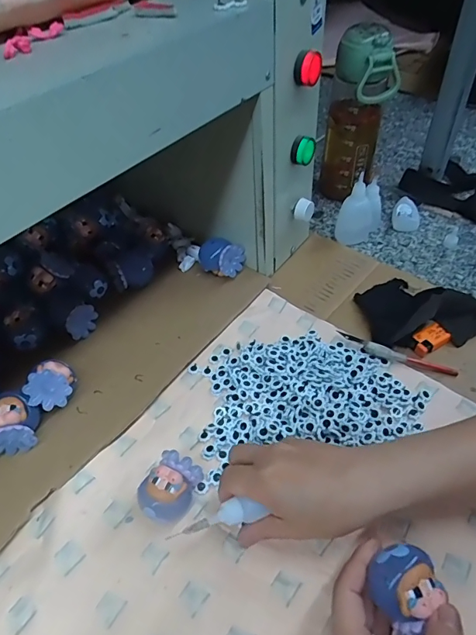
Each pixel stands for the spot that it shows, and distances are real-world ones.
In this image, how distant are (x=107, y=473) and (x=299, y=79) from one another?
38.3 cm

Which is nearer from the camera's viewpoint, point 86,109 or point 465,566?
point 86,109

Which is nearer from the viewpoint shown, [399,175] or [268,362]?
[268,362]

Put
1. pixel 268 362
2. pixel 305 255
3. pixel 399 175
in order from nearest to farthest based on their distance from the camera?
pixel 268 362 < pixel 305 255 < pixel 399 175

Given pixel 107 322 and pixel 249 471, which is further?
pixel 107 322

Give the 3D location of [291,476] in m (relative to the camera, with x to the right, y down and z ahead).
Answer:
(0.036, 0.106, 0.288)

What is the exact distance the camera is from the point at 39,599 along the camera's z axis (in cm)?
30.7

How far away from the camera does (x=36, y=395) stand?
374 millimetres

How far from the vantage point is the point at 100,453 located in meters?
0.376

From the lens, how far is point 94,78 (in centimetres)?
24.5

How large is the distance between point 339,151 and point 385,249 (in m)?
0.141

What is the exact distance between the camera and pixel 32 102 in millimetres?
222

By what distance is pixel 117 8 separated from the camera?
32.1cm

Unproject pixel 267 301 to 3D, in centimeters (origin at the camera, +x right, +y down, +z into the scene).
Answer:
(3.4, -1.8, 50.1)

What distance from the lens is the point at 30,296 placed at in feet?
1.489

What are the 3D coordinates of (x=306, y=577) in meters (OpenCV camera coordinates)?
(0.050, 0.189, 0.312)

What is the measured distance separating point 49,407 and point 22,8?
0.962ft

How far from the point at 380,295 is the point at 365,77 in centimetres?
23.8

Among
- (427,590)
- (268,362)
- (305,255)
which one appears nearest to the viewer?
(427,590)

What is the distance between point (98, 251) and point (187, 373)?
190 mm

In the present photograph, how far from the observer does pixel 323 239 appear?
0.581 meters

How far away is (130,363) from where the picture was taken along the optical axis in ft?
1.428

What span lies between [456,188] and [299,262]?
280 mm
